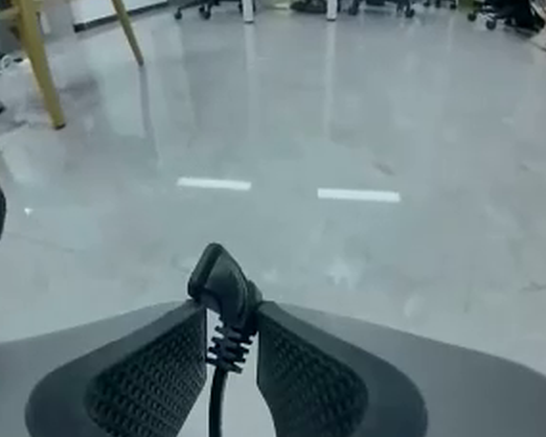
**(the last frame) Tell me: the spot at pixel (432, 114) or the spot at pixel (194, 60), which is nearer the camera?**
the spot at pixel (432, 114)

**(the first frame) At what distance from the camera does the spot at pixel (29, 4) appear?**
~37.3cm

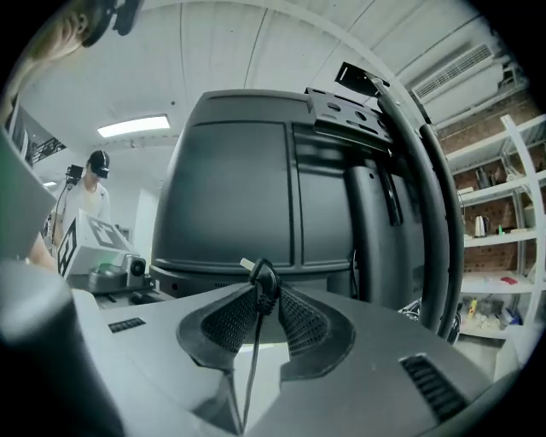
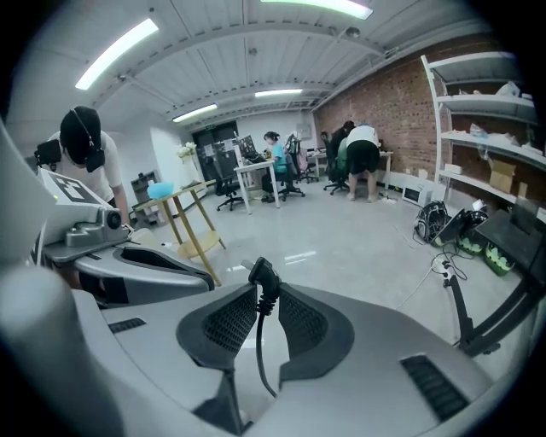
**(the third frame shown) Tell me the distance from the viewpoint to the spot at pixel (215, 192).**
~249.1cm

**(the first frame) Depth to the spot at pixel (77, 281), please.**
~26.9cm

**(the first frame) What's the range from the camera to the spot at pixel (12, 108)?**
~66.2cm

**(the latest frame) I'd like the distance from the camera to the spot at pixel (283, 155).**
~213.6cm

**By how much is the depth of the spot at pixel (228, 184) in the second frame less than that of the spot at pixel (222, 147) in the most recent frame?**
424.2cm

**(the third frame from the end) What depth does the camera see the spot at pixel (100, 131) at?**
~50.4cm

